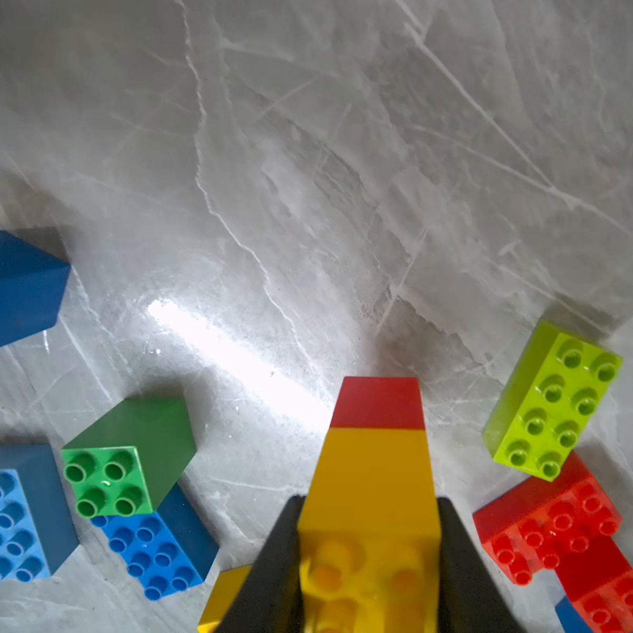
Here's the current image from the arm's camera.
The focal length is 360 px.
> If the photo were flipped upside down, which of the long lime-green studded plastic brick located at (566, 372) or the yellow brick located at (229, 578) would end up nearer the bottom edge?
The long lime-green studded plastic brick
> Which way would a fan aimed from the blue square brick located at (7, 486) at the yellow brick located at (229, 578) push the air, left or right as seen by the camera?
Right
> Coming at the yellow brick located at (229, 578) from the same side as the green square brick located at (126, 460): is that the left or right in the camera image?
Left
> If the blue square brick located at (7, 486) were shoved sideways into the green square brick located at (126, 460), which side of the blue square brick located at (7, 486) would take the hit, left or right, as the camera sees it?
Right
